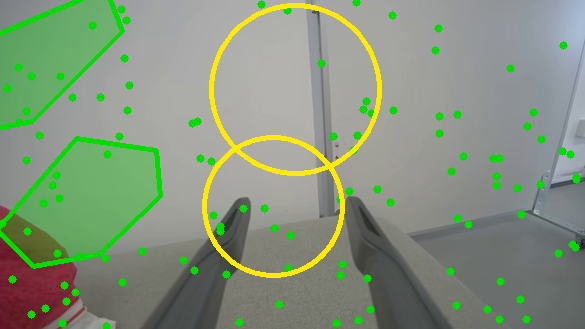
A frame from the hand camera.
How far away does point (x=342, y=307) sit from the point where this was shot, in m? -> about 0.317 m
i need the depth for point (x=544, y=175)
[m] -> about 1.002 m
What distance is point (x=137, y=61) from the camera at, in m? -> about 0.512 m
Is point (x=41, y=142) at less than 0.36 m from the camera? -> no
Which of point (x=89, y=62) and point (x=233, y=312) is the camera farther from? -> point (x=89, y=62)
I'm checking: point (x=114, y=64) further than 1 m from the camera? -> no
